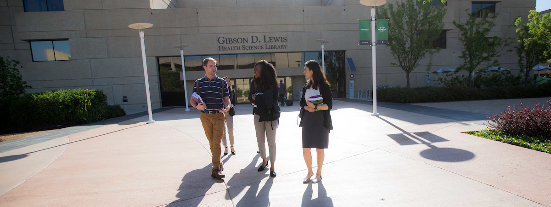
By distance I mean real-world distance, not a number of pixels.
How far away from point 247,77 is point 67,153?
45.9ft

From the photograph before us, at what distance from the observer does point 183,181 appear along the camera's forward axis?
3.72 m

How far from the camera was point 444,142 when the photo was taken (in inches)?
203

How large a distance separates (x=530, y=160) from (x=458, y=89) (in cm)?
1181

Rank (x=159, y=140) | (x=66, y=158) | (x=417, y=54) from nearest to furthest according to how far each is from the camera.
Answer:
(x=66, y=158), (x=159, y=140), (x=417, y=54)

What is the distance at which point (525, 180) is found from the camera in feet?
10.4

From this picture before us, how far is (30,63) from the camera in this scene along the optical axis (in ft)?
57.0

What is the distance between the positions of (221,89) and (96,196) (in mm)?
2196

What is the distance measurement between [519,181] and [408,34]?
45.3ft

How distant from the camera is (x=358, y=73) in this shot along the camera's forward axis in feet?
63.9

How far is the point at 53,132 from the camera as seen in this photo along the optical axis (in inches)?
346

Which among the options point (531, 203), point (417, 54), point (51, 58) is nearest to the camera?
point (531, 203)

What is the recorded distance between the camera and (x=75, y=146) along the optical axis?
251 inches

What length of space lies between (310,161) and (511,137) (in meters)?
4.65

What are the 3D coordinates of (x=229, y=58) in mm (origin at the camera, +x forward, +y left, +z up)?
(18828, 3467, 3398)

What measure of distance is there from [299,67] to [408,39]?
24.9ft

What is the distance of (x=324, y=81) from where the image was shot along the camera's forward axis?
3.53 metres

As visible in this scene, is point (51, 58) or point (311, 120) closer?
point (311, 120)

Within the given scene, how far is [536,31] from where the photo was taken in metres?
11.8

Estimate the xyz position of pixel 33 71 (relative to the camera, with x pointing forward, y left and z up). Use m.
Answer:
(17.39, 16.95, 2.27)

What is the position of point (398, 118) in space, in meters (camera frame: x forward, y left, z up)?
(8.52, -4.23, -0.51)

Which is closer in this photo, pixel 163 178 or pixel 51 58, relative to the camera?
pixel 163 178
